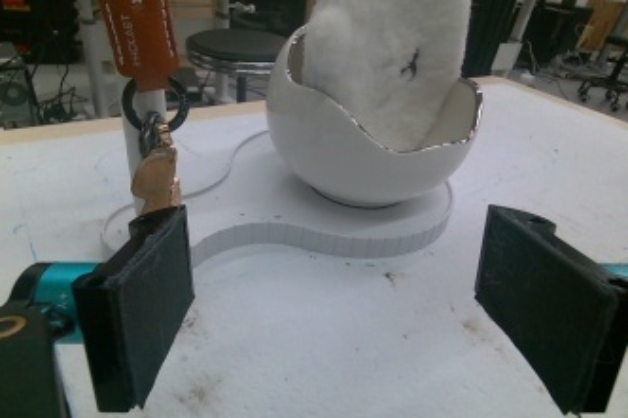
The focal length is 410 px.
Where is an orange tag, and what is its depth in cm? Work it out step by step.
Location: (139, 57)
Opposite edges: (115, 47), (172, 37)
Apparent span = √((172 - 115)² + (47 - 37)²) = 58 px
Real span ≈ 2.2 cm
Depth = focal length · real span / apparent span = 410 · 2.2 / 58 = 15.6 cm
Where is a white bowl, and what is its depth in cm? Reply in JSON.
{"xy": [367, 174], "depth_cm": 22.9}
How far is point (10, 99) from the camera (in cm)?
129.3
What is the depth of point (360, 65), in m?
0.212
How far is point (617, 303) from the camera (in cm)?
6.5
